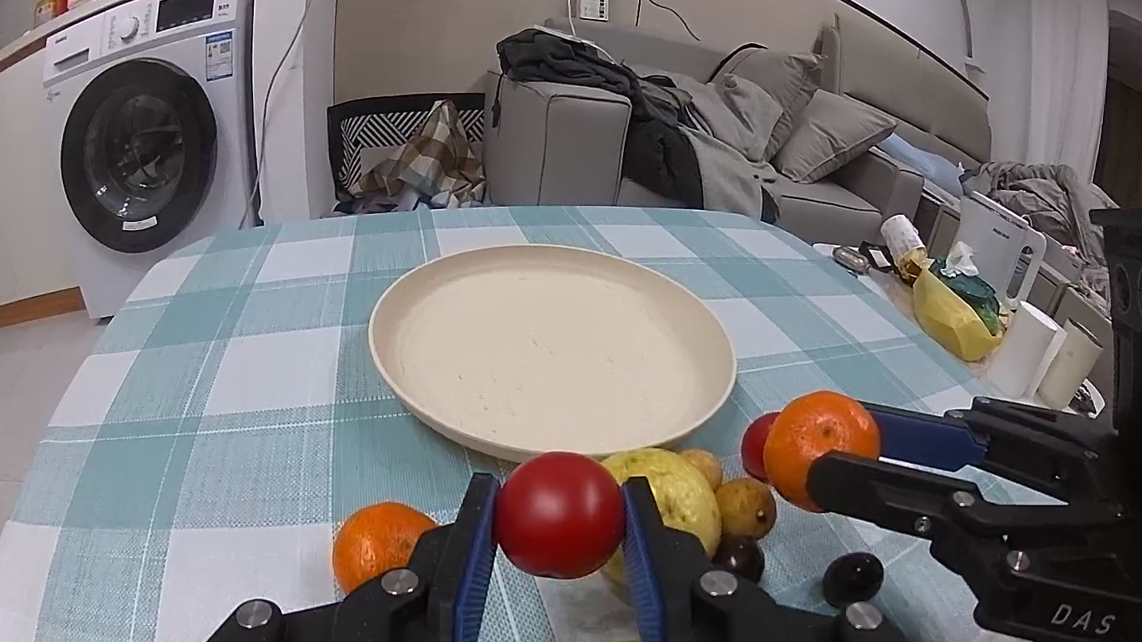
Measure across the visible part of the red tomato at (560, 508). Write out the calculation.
Real span ≈ 2.9 cm
Opposite edges: (553, 577), (567, 452)
Span in pixels = √((567 - 553)² + (577 - 452)²) = 126 px
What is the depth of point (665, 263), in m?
0.41
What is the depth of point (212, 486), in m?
0.17
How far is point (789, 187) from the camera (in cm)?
122.6
